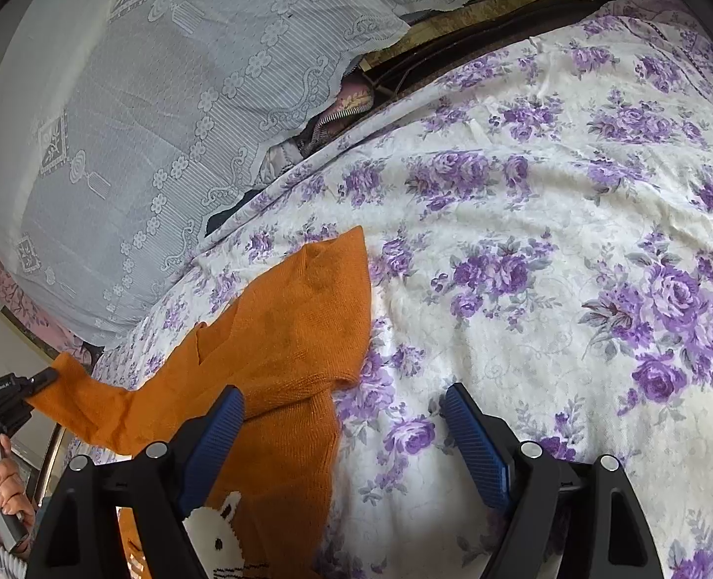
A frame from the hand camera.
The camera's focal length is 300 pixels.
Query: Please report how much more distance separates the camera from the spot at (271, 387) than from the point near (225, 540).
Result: The extra depth of the spot at (271, 387) over the point near (225, 540) is 6.0cm.
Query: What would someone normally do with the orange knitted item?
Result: It looks like a garment, so it would normally be worn to keep warm.
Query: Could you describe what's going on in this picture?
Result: An orange knitted garment with a white animal face lies on fabric printed with purple flowers. Two dark gripper fingers with blue pads reach in from the bottom, and another gripper holds the garment's end at the left. A pale lace-patterned cloth hangs or drapes in the upper left.
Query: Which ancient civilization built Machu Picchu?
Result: The Inca civilization built Machu Picchu in the 15th century.
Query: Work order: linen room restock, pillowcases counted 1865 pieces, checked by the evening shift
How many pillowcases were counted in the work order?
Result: 1865 pieces
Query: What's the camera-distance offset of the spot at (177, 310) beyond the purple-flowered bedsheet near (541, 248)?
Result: The range offset of the spot at (177, 310) beyond the purple-flowered bedsheet near (541, 248) is 33.1cm.
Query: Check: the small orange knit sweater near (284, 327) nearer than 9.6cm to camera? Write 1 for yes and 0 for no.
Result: 0
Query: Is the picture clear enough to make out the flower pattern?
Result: Yes, the flower pattern is clear enough to see easily.
